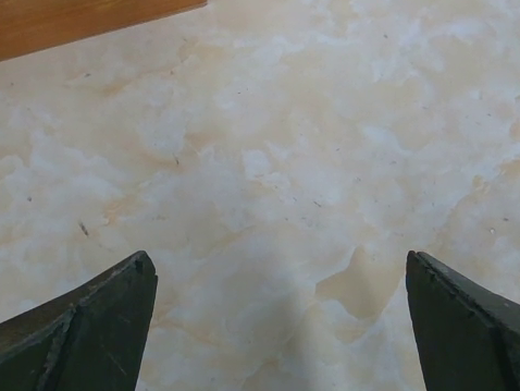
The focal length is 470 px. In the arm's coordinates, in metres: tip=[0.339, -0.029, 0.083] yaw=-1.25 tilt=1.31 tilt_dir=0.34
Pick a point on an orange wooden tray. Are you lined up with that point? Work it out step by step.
Orange wooden tray: pixel (7, 8)
Where the gripper would land if lowered vertically: (290, 310)
Offset right in the picture ≈ -0.143 m
Offset up in the picture ≈ 0.144 m
Picture right, in the arm's axes = (cos(yaw), sin(yaw)) = (cos(-1.25), sin(-1.25)) = (0.315, -0.949)
Picture up, in the arm's axes = (-sin(yaw), cos(yaw)) = (0.949, 0.315)
Move = offset right × picture right + offset up × picture up = -0.143 × (0.315, -0.949) + 0.144 × (0.949, 0.315) = (0.092, 0.181) m
Target = tip + move = (0.339, -0.029) + (0.092, 0.181) = (0.431, 0.152) m
Distance to move = √(0.092² + 0.181²) = 0.203 m
Lined up (within 0.02 m)? 0.203 ≥ 0.02, so no
